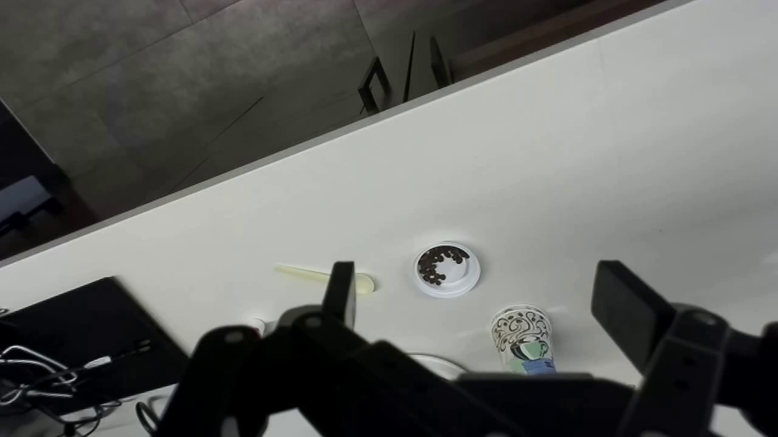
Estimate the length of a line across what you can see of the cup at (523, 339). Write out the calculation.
Actual size ≈ 8.3 cm
Opposite edges: (493, 342), (551, 337)
Size in pixels = √((551 − 493)² + (342 − 337)²) = 58 px
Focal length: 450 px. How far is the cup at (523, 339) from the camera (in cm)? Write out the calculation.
Distance from the camera = focal length × actual size ÷ size in pixels = 450 × 8.3 ÷ 58 = 64.4 cm
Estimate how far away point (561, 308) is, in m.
0.652
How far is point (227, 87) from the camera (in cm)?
197.7
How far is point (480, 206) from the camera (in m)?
0.577
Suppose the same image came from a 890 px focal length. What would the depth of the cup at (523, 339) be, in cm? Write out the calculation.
Distance from the camera = focal length × actual size ÷ size in pixels = 890 × 8.3 ÷ 58 = 127.4 cm
